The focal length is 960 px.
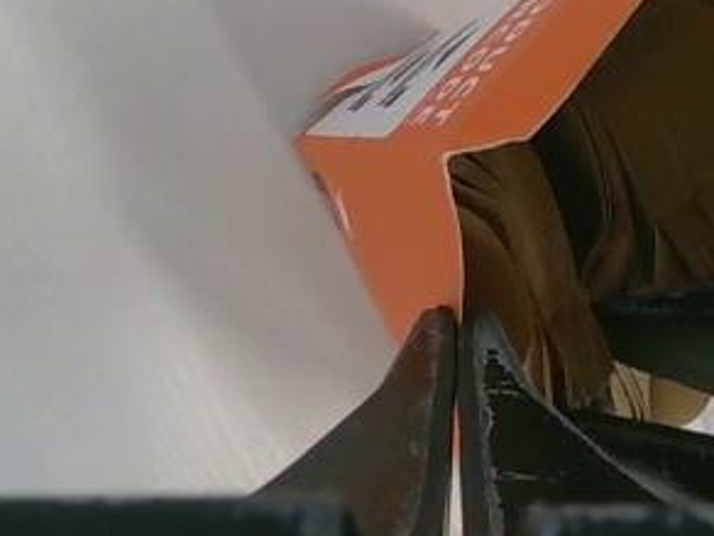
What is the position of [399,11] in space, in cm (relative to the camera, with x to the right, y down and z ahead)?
(1.2, -6.8, 24.7)

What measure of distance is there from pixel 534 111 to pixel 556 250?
47 mm

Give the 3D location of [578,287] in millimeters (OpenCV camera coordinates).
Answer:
(39, 3, 164)

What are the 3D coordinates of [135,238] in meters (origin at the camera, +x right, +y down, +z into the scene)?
(-0.055, -0.008, 0.248)

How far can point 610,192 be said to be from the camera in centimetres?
16.5

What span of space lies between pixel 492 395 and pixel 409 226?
5.9cm

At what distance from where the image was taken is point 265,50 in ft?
0.803

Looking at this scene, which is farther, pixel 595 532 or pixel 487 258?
pixel 487 258

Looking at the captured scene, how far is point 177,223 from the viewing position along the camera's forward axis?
248mm

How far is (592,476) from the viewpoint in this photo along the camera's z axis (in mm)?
83

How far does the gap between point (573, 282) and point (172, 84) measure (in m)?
0.126

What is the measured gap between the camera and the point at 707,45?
0.163 meters

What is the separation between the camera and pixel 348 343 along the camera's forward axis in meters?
0.257

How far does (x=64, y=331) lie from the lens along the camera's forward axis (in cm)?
24.9

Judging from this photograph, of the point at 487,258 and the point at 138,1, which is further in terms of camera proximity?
the point at 138,1

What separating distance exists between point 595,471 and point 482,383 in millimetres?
27

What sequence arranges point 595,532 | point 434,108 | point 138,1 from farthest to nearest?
point 138,1, point 434,108, point 595,532

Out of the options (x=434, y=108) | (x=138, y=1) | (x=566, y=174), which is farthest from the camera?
(x=138, y=1)

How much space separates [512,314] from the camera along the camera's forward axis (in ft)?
0.528

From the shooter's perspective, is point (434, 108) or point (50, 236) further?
point (50, 236)

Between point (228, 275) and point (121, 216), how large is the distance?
1.20 inches

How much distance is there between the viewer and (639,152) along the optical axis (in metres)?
0.164
